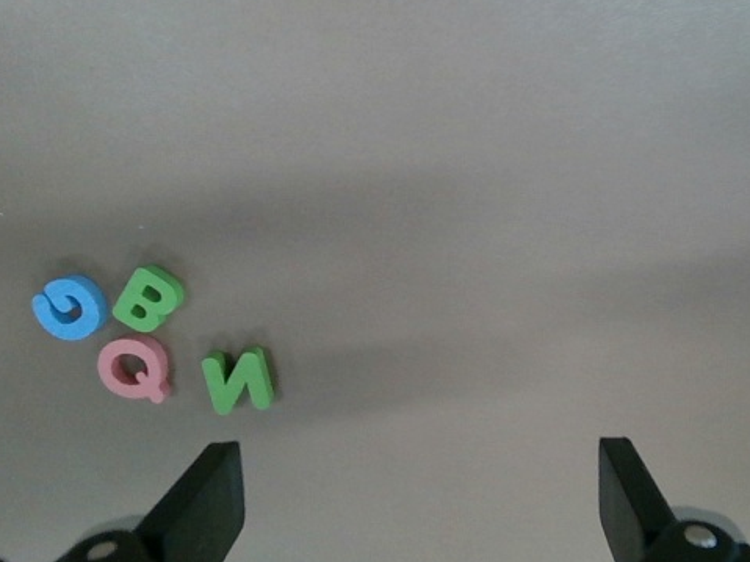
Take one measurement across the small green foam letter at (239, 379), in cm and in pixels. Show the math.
True span ~ 3.2 cm
Edge pixels: (207, 384), (269, 376)
Span in pixels = sqrt((269 - 207)**2 + (384 - 376)**2) = 63 px
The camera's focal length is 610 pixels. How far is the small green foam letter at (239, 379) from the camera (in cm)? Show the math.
Depth = focal length * true span / span in pixels = 610 * 3.2 / 63 = 31.0 cm
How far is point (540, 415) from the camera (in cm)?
31.2
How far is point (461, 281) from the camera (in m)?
0.296
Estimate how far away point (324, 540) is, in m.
0.333
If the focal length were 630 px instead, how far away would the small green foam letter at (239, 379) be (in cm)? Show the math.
Depth = focal length * true span / span in pixels = 630 * 3.2 / 63 = 32.0 cm
